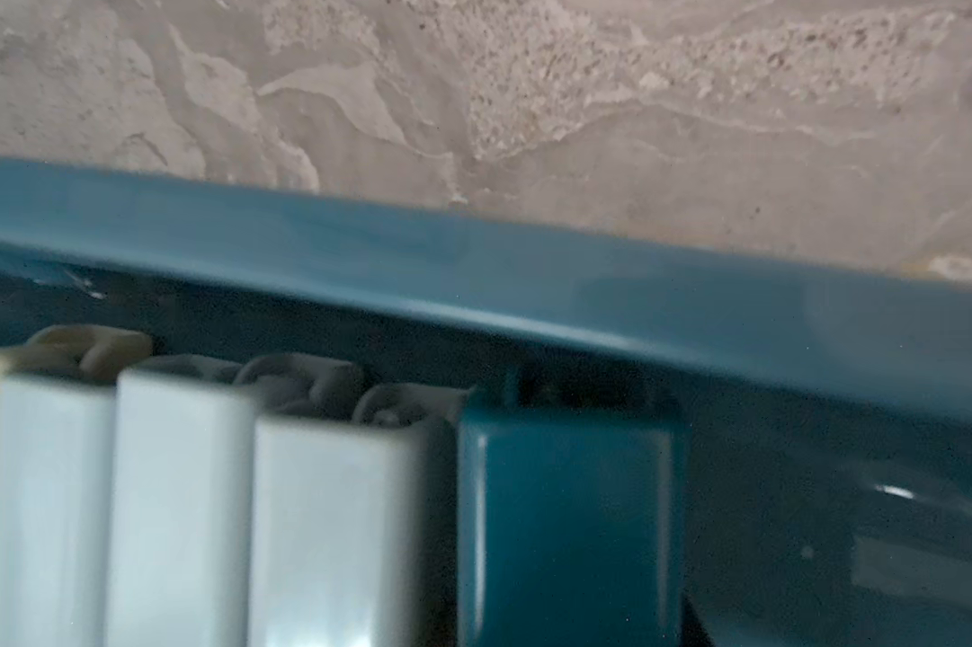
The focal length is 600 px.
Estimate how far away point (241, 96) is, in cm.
13.8
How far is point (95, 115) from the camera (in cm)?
14.9
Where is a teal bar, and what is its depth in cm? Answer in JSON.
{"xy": [566, 571], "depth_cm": 7.1}
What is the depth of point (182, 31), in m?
0.143
